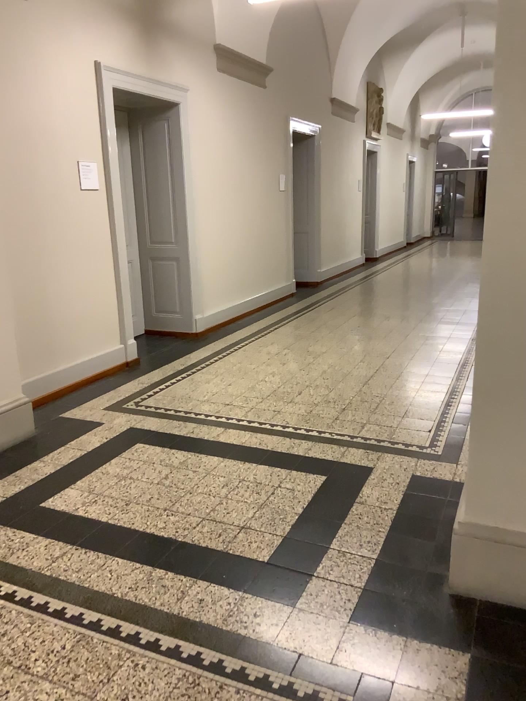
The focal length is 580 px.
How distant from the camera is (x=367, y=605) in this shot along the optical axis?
210cm

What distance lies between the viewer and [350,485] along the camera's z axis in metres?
2.97

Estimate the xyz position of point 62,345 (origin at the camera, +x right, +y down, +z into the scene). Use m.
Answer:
(-1.54, -0.04, 4.49)

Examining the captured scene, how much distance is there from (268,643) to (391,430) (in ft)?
6.36

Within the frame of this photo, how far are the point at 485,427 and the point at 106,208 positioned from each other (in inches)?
150

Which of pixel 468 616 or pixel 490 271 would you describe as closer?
pixel 490 271

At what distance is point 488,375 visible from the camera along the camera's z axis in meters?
1.94

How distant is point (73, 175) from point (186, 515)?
9.60 feet

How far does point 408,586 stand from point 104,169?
3946 millimetres

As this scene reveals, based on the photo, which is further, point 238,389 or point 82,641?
point 238,389

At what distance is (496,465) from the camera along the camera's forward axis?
2.01 meters

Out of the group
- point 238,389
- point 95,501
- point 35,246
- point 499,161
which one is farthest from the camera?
point 238,389

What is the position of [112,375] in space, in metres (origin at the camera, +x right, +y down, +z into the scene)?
(-1.28, 0.21, 4.96)

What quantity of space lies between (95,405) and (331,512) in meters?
2.16

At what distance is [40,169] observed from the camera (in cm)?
411

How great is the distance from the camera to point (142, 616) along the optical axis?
206cm

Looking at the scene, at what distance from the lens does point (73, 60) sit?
4.37m

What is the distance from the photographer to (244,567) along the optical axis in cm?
233

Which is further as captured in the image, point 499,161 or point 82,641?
point 82,641

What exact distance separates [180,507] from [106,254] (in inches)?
109

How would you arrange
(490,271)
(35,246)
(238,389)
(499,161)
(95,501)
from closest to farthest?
1. (499,161)
2. (490,271)
3. (95,501)
4. (35,246)
5. (238,389)

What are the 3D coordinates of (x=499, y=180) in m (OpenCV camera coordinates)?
(0.71, -0.51, 1.75)

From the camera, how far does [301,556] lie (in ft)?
7.87
